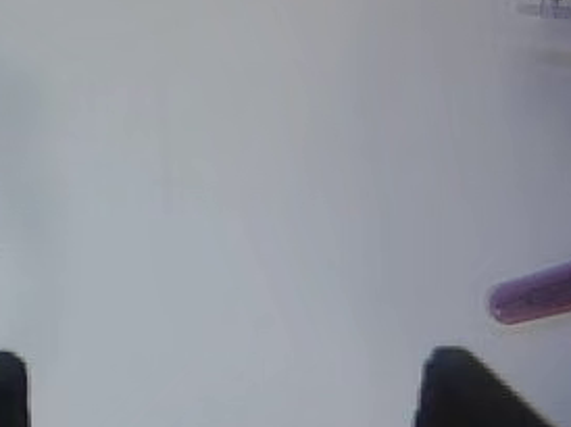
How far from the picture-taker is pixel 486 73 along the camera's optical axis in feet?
1.353

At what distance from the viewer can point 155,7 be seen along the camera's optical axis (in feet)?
1.304

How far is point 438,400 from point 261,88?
0.300 metres

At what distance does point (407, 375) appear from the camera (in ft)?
1.317

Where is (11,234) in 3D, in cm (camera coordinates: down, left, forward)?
(0.8, 10.4, 38.5)

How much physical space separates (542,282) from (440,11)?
0.113 m

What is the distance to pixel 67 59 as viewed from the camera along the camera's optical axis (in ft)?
1.286

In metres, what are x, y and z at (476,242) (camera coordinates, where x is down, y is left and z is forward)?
(0.011, -0.074, 0.408)

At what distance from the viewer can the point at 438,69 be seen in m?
0.410

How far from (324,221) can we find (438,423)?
29.1cm

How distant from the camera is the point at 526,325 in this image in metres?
0.408

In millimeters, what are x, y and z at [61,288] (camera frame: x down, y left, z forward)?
(29, 85, 387)

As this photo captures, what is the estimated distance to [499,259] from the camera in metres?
0.409

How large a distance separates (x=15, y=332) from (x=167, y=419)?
66 mm

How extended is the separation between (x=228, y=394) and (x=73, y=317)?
6.5 centimetres

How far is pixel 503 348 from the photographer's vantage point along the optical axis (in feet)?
1.334

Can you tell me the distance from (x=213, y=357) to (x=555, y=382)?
0.430 feet

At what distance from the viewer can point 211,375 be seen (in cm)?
39.2
